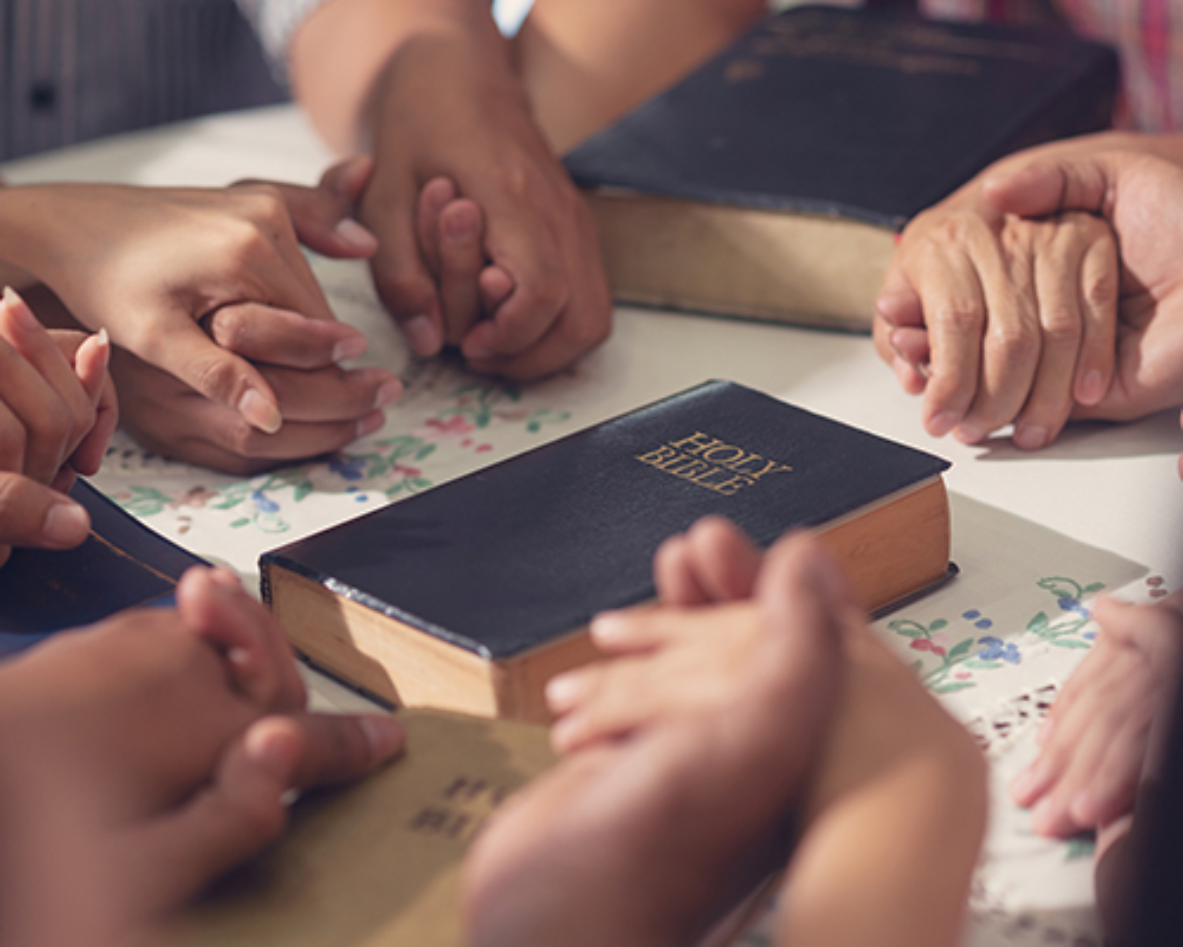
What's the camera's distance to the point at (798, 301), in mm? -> The point at (798, 301) has a depth from the camera of 755 mm.
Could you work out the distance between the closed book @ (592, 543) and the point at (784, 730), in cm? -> distance from the closed book @ (592, 543) to the point at (784, 730) is roughly 13.7 cm
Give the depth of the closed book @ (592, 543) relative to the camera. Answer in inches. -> The closed book @ (592, 543) is at a depth of 21.1 in.
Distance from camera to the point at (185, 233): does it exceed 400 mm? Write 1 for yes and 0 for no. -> 1
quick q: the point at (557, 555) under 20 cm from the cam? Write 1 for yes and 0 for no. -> 0
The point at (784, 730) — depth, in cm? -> From where the picture was taken, the point at (784, 730) is about 41.2 cm away.
